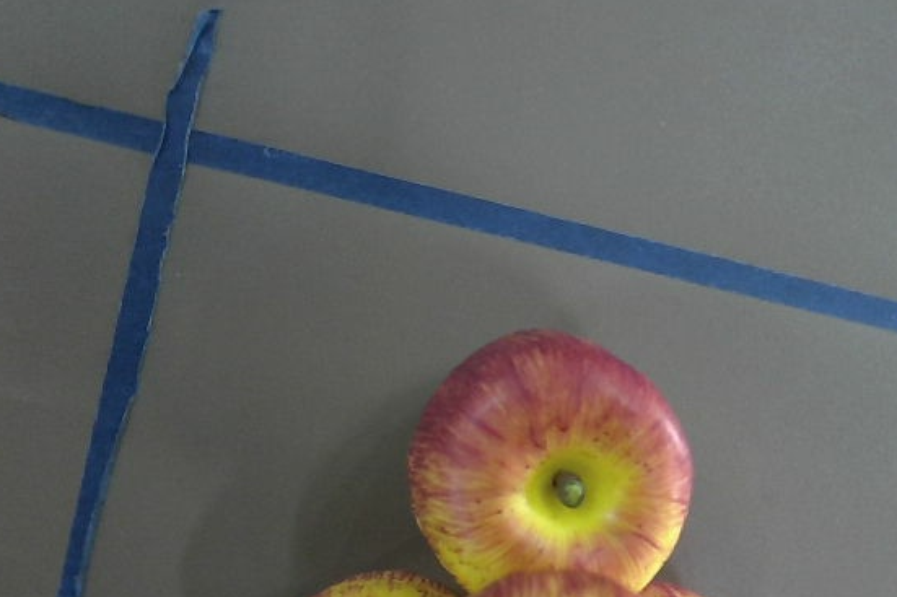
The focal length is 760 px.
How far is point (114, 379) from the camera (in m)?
0.213
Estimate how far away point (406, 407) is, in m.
0.223
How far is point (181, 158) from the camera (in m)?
0.214
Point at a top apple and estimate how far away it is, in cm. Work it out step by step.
Pixel: (551, 462)
Endpoints: (409, 462), (690, 459)
Size in pixels = sqrt((690 - 409)**2 + (462 - 459)**2) = 281 px
Real size ~ 6.6 cm
Depth = focal length * real size / size in pixels = 760 * 6.6 / 281 = 17.9 cm
